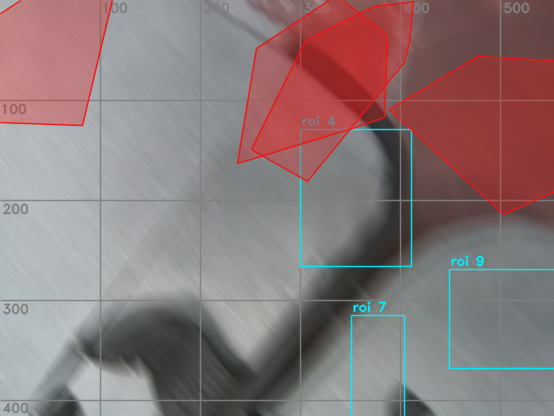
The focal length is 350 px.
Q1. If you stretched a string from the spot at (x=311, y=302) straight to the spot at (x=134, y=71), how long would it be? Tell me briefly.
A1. Around 130 mm, point to point.

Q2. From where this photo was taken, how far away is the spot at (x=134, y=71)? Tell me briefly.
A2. Close to 164 mm.

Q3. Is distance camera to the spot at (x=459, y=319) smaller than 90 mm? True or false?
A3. False.

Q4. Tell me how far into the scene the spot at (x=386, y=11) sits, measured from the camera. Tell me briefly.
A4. Looks like 173 mm.

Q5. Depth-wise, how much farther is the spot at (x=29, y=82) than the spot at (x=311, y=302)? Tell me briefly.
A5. My estimate is 37 mm.

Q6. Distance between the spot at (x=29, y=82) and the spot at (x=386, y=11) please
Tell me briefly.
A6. Approximately 190 mm.

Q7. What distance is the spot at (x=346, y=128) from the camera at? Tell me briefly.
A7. That's 143 mm.

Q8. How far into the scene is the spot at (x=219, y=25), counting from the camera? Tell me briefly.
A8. Its depth is about 158 mm.

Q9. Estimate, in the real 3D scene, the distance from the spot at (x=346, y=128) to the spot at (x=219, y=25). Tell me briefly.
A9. Best guess: 74 mm.

